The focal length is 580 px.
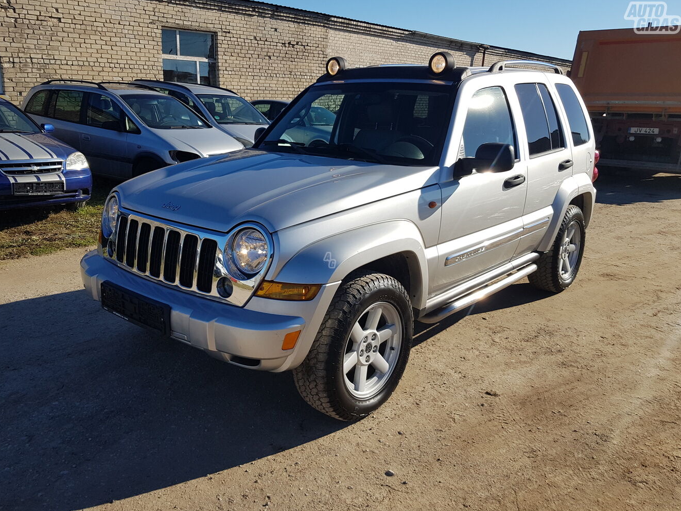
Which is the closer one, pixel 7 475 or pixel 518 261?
pixel 7 475

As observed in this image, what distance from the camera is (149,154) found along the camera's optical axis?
8478 mm

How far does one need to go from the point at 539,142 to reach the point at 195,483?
11.8 feet

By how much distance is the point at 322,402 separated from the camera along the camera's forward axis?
3061mm

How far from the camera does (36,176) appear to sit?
277 inches

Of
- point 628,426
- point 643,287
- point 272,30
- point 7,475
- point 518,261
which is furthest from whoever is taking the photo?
point 272,30

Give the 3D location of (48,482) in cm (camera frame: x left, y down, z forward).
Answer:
(136, 106, 267)

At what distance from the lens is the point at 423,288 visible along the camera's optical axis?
3549 mm

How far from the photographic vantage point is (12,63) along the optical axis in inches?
459

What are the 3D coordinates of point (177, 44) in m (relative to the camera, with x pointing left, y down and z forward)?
(4.18, -5.42, 14.85)

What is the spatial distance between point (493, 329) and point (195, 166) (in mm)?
2645

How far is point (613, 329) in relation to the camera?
475cm

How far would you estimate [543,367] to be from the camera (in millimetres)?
4075

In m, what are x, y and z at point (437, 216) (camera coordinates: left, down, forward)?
(-0.59, -0.24, 3.57)

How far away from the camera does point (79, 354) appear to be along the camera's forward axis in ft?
12.8

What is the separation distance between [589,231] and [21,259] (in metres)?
7.14

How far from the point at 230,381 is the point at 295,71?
51.4 feet

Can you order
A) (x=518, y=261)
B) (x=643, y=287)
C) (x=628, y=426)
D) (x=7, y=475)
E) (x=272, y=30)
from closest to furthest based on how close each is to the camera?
1. (x=7, y=475)
2. (x=628, y=426)
3. (x=518, y=261)
4. (x=643, y=287)
5. (x=272, y=30)

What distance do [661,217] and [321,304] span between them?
8.15m

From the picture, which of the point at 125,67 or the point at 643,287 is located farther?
the point at 125,67

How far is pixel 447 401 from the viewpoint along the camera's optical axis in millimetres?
3564

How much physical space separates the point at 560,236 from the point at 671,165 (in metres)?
7.96

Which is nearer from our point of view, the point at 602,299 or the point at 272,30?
the point at 602,299
